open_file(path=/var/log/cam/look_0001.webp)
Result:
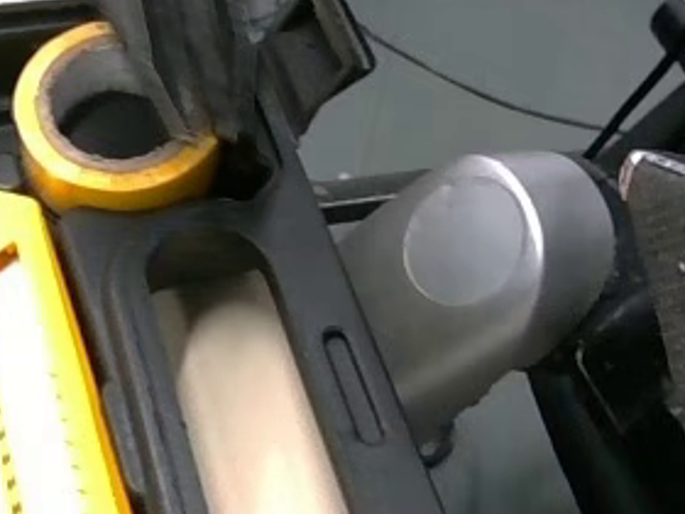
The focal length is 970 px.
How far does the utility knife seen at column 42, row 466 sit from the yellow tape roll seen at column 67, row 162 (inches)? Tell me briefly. Roughly 3.0 inches.
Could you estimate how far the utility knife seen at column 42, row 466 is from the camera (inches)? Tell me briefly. Looks like 7.3 inches.
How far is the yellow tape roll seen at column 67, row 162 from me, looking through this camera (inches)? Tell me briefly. 8.9 inches or so.
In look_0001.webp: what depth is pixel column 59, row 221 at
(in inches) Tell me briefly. About 9.0 inches.
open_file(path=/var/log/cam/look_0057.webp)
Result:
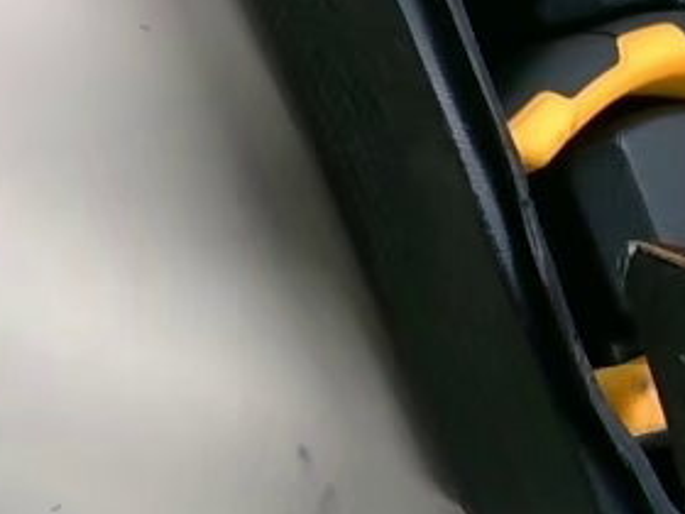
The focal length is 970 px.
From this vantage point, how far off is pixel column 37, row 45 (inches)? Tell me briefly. Close to 4.0 inches.
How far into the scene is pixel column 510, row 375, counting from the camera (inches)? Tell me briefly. Approximately 4.3 inches.
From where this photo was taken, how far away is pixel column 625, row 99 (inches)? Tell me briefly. 5.1 inches, roughly.
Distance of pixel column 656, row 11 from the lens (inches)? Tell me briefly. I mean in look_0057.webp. Close to 5.2 inches.
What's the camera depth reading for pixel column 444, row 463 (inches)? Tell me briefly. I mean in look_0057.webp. The depth is 4.9 inches.
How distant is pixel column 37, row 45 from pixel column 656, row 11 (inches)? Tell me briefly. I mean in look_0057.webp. Approximately 3.2 inches.
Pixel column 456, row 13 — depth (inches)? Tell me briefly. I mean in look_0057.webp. About 4.0 inches.
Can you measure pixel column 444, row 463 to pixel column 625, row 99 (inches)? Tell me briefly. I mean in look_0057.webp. The distance is about 2.1 inches.
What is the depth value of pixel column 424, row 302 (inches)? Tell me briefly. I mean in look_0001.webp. Somewhere near 18.0 inches.
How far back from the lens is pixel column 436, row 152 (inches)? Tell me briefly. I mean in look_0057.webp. Looks like 4.2 inches.
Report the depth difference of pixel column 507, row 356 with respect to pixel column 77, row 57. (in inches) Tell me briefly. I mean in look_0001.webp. Pixel column 507, row 356 is 7.4 inches farther back.
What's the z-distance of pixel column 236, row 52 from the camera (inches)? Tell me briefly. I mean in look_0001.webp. Approximately 8.1 inches.
